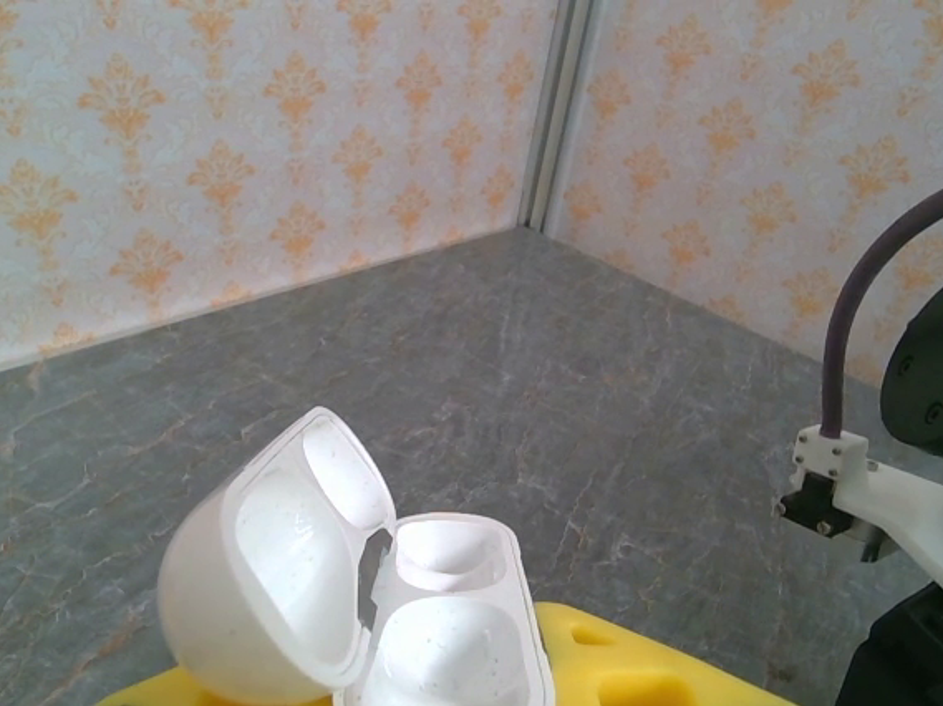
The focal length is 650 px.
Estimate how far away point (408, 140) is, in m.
0.653
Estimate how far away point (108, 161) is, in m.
0.469
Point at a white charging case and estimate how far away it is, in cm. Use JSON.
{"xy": [299, 595], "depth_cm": 6.3}
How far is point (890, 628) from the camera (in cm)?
22.6
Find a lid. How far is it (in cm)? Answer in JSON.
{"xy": [269, 570], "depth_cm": 6.1}
